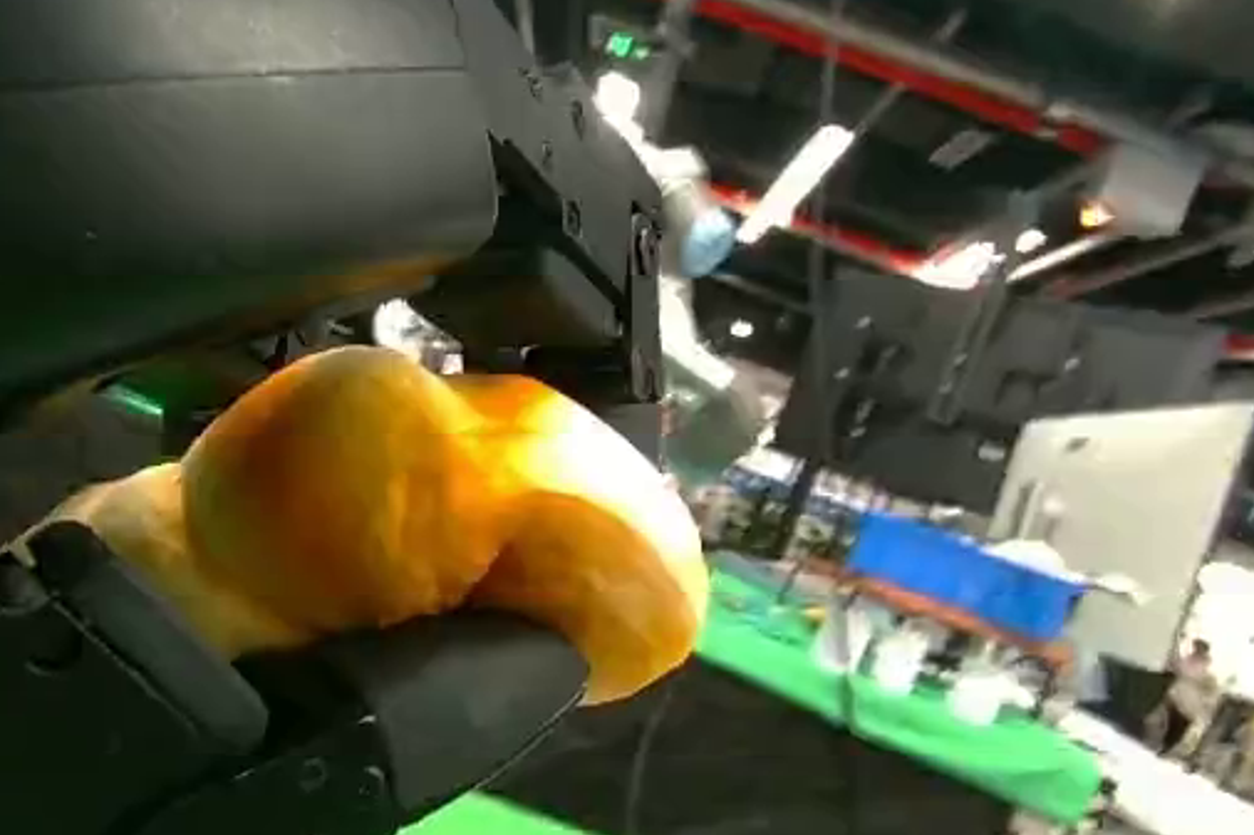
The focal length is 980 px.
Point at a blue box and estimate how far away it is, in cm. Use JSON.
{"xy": [903, 551], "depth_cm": 108.4}
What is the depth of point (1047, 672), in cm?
110.0
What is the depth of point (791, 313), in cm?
495.0
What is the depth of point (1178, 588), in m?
1.211
